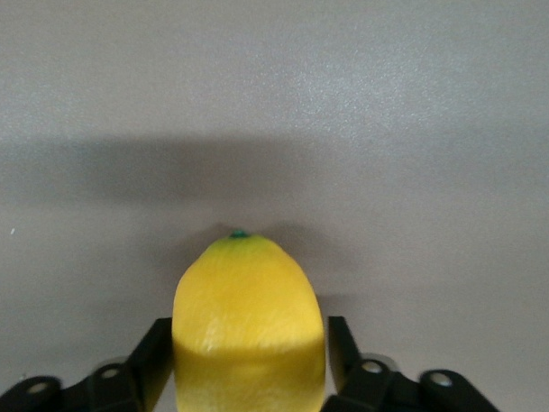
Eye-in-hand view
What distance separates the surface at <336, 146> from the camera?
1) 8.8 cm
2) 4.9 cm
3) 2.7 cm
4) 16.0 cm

4

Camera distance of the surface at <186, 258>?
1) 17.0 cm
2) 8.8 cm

1

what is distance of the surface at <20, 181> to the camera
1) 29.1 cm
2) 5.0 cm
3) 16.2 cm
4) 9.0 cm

3

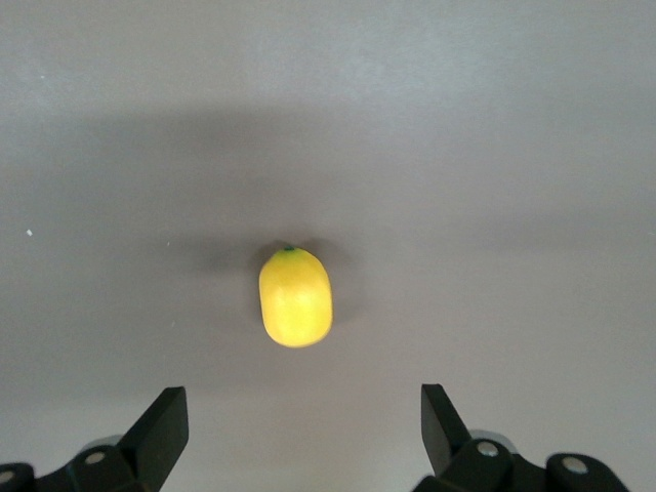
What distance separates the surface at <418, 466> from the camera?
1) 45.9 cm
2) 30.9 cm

1

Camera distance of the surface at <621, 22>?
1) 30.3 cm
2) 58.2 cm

1

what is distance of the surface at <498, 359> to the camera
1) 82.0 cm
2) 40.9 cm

2

